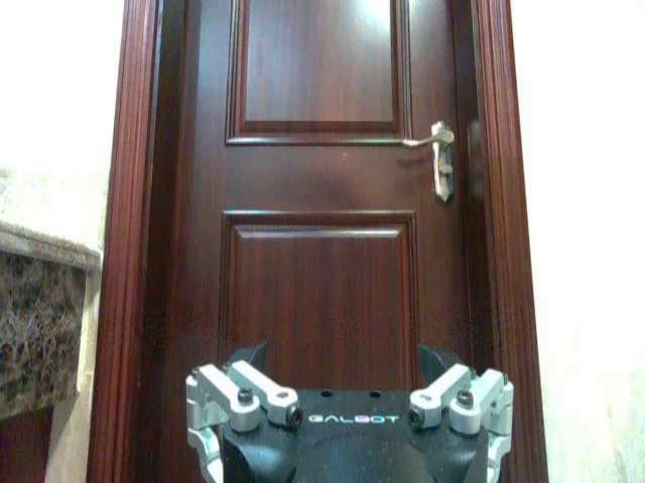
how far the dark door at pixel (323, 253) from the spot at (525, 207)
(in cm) 41 cm.
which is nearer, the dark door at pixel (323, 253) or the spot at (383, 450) The spot at (383, 450).
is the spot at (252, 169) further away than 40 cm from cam Yes.
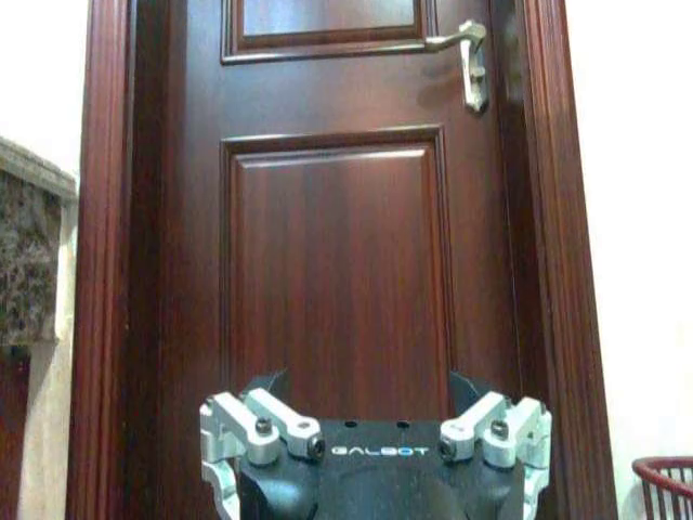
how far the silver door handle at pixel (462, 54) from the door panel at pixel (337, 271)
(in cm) 41 cm.
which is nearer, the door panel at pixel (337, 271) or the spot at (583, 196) The spot at (583, 196).
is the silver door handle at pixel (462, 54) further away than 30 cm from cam Yes.
